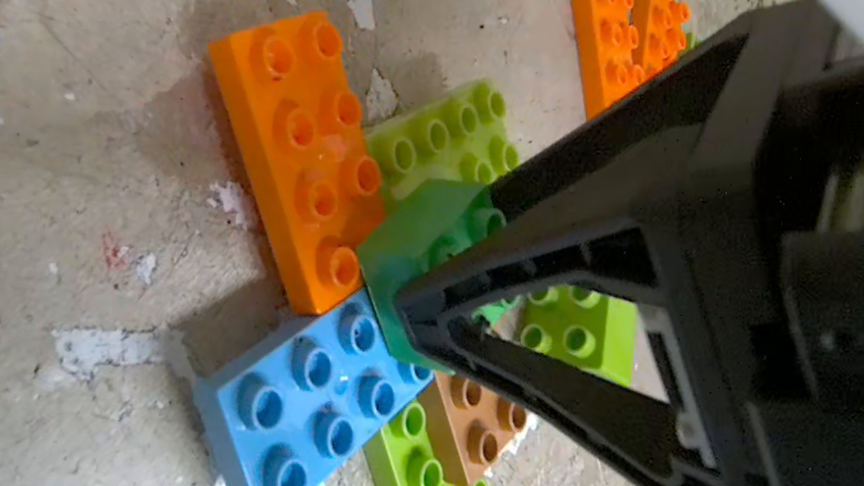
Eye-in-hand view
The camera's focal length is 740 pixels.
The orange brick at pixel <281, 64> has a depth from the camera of 17.5 centimetres.
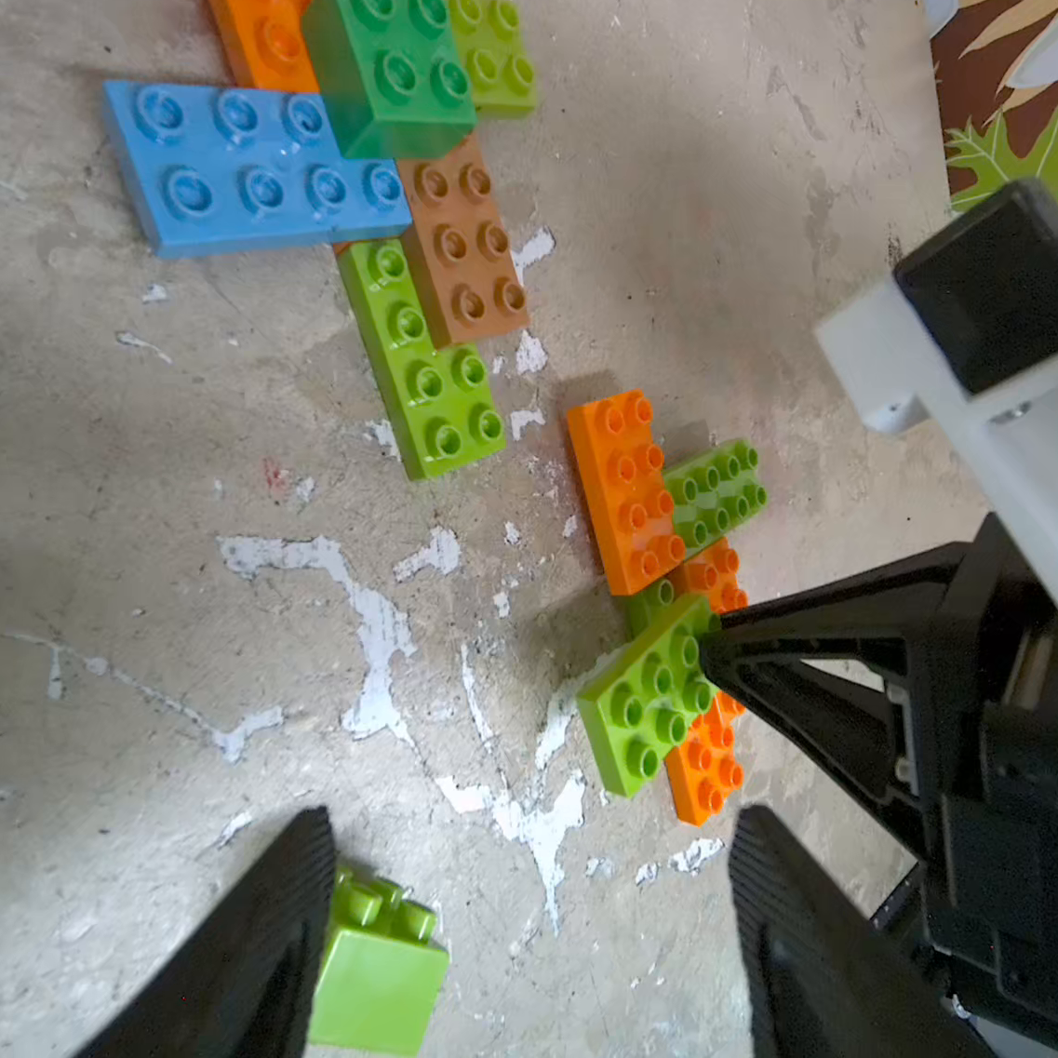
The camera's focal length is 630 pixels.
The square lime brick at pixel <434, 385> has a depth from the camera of 17.9 centimetres.
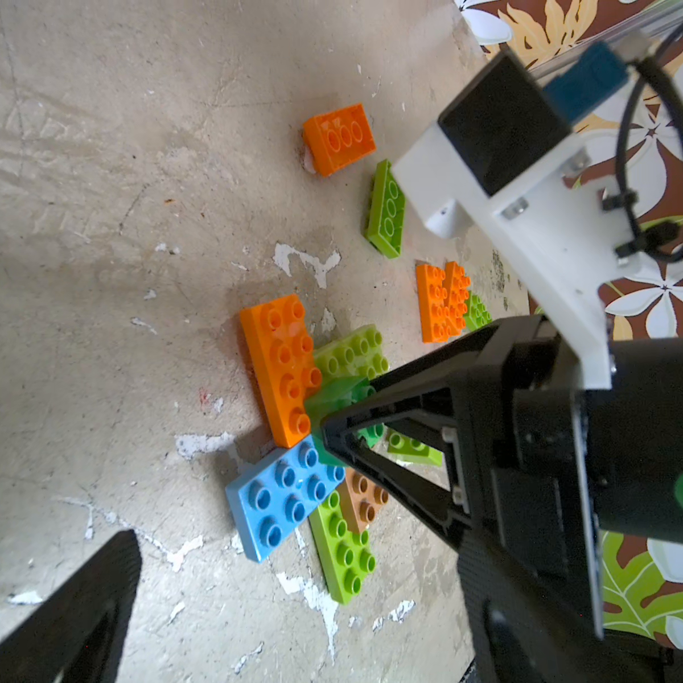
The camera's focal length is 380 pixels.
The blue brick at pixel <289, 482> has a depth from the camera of 17.8 centimetres.
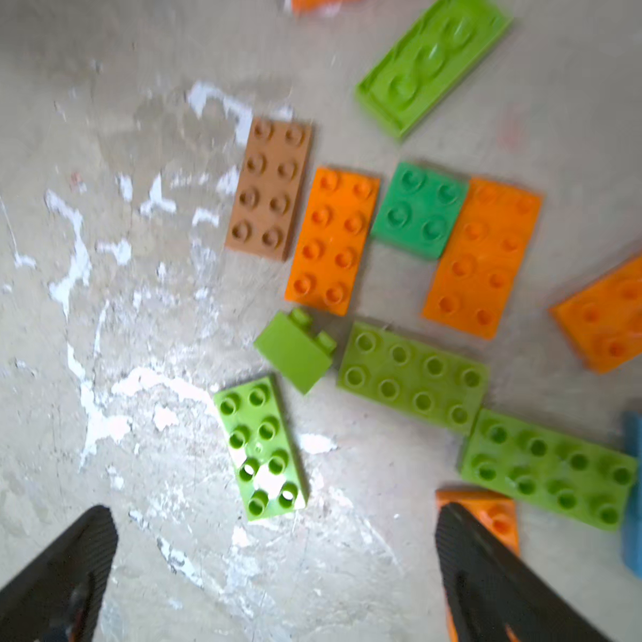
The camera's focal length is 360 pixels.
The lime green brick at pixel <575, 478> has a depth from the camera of 15.5 centimetres.
